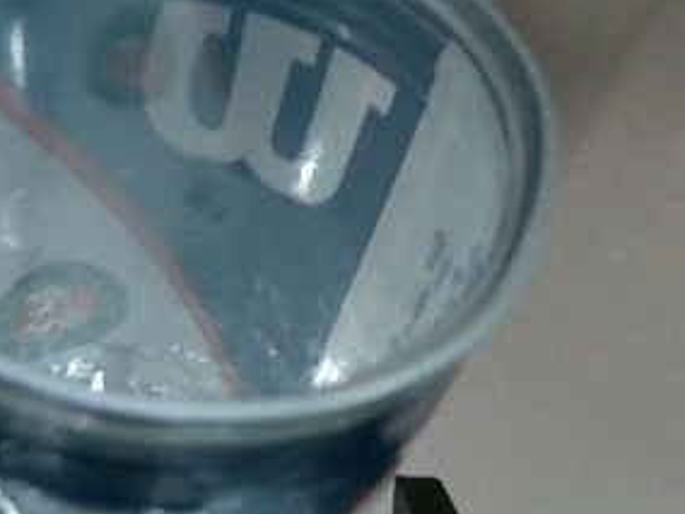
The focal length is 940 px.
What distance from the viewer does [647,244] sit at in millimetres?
174

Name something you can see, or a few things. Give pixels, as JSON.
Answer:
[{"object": "clear tennis-ball can", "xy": [148, 314]}]

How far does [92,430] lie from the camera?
0.248ft

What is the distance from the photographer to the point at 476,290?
139mm

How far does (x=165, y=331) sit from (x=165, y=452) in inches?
3.12

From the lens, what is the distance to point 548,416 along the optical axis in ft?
0.717

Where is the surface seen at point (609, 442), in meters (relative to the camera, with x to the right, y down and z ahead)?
(0.060, 0.042, 0.231)

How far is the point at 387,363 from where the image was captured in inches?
5.79

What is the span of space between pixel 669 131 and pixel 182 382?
89mm

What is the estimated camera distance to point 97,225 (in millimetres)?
139

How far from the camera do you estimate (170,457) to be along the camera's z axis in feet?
0.259

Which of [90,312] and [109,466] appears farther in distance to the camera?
[90,312]

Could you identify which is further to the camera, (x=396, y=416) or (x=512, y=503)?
(x=512, y=503)

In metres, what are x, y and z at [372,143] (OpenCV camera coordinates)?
(0.004, -0.016, 0.132)

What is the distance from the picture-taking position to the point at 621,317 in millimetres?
191

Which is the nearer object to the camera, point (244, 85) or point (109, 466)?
point (109, 466)

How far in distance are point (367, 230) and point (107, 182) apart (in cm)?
3.9

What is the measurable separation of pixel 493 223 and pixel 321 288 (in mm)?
30
